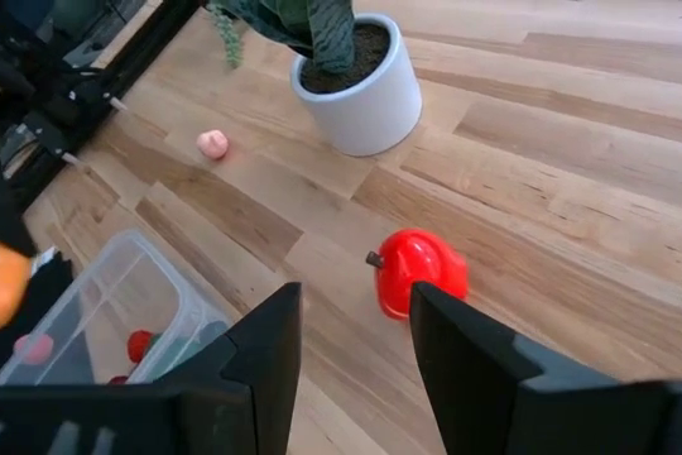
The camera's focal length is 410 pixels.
Along where the gripper points, the separation between its tips and the red toy fruit @ [417, 258] is 13.0 cm.
Taken left-right from the claw, the red toy fruit @ [417, 258] is located 4.7 cm to the right.
Straight-line range from the fingertips to the white pot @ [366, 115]: 24.0 cm.
